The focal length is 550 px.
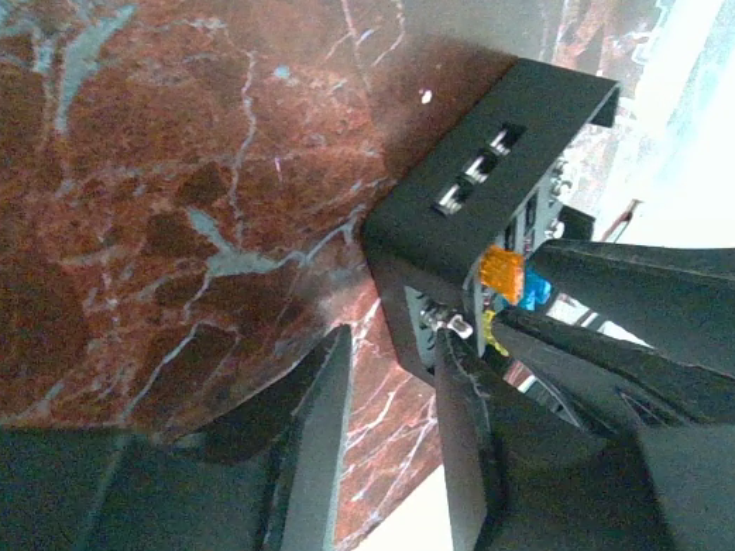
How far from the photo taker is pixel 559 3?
0.178 metres

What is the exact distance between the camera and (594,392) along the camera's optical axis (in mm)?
132

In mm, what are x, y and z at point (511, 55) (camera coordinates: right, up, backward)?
(45, 68, -167)

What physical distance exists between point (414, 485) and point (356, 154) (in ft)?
0.679

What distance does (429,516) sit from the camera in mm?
324

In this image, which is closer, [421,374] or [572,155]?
[421,374]

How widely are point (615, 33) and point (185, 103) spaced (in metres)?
0.215

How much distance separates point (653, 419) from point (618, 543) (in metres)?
0.100

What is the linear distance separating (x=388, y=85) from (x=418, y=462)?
20.1 cm

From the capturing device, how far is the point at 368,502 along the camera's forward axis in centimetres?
24.0

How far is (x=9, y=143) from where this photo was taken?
0.072 m

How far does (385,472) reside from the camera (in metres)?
0.241

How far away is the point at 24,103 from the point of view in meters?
0.071

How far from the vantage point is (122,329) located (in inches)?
3.89

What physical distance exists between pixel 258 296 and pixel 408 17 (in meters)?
0.071

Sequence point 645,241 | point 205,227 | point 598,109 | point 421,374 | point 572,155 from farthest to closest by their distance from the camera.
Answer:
1. point 645,241
2. point 572,155
3. point 421,374
4. point 598,109
5. point 205,227

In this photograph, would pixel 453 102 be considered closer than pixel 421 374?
Yes

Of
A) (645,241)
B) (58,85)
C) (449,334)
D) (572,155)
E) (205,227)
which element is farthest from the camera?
(645,241)

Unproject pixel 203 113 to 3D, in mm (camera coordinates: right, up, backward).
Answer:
(-27, 27, -92)

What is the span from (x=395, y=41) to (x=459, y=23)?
0.026 m

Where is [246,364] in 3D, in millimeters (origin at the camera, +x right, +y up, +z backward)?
(-28, -21, -131)

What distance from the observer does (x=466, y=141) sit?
154 mm
